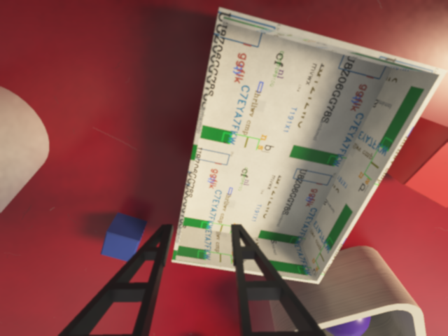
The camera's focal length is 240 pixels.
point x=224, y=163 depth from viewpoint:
16.4 cm.
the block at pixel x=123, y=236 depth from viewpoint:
16.7 cm.
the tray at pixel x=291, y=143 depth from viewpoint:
15.8 cm.
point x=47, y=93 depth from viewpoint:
14.4 cm.
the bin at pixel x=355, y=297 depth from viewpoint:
17.2 cm.
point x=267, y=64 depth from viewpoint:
13.6 cm.
